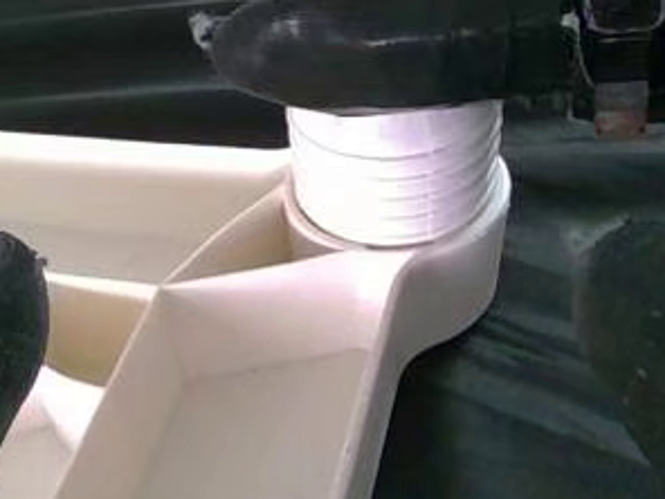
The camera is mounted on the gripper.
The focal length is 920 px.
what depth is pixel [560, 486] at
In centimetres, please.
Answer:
21.0 cm
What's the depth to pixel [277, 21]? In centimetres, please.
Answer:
17.1 cm
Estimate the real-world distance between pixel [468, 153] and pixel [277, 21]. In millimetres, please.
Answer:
55 mm
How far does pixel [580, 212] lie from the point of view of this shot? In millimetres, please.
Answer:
277 mm
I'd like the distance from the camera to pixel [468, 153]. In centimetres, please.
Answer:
20.2 cm
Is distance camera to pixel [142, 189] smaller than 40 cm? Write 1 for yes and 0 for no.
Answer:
1
